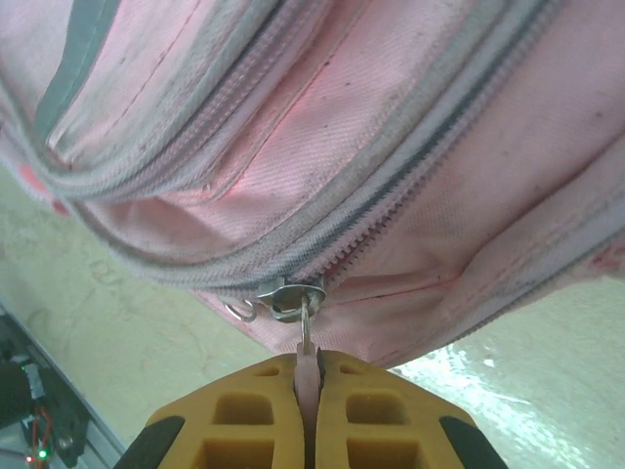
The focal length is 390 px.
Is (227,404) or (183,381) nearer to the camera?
(227,404)

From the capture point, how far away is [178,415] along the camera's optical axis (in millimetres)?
63

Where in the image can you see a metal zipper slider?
(294, 296)

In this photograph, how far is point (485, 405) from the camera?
0.16m

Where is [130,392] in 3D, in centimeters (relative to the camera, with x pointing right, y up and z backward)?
(-15.1, -13.5, -32.2)

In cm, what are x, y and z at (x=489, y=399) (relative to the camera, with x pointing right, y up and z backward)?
(7.7, -7.1, -16.3)

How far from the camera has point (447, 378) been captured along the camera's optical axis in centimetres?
17.2

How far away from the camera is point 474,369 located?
16.6 centimetres

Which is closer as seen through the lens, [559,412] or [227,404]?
[227,404]

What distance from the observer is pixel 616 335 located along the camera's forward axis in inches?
5.41

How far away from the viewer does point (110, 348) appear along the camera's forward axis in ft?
1.09

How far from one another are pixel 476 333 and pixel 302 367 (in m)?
0.11

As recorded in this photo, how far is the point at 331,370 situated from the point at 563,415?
124 mm

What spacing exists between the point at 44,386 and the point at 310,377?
0.45m

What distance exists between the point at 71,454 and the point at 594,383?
17.58 inches

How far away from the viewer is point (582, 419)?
0.477 feet

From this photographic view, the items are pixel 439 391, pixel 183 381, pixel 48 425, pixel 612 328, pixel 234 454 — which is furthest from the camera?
pixel 48 425

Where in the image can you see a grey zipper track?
(375, 215)

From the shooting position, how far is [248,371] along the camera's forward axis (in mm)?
80
